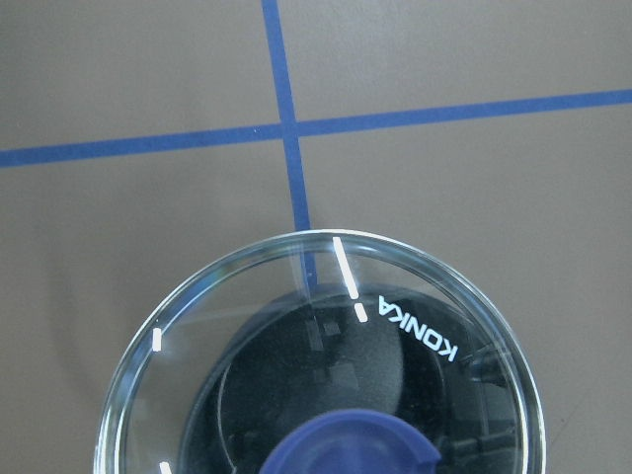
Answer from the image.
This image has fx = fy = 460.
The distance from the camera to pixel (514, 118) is 32.5 cm.
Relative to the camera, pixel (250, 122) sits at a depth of 29.9 cm.
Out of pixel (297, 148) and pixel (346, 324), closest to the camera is pixel (346, 324).
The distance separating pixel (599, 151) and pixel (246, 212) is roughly 26.0 cm.
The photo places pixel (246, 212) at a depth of 29.9 cm.
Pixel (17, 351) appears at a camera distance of 27.8 cm.
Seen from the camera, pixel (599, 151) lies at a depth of 33.4 cm.
